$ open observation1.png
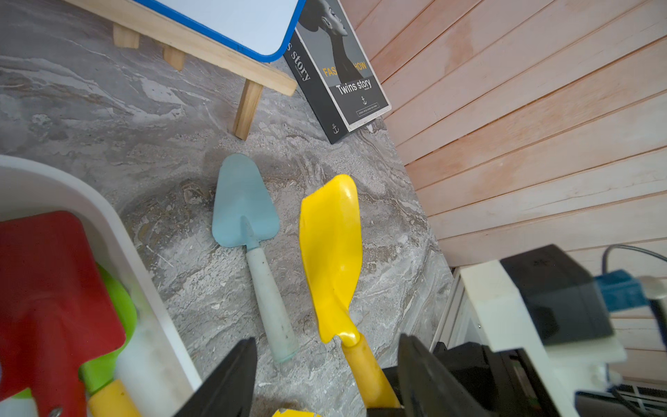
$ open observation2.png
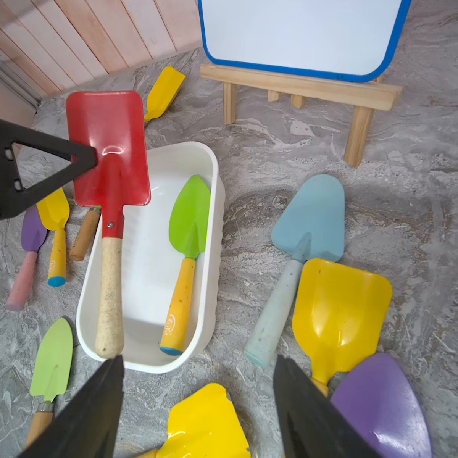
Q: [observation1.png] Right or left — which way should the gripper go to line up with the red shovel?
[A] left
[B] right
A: A
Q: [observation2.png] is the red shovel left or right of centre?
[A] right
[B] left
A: B
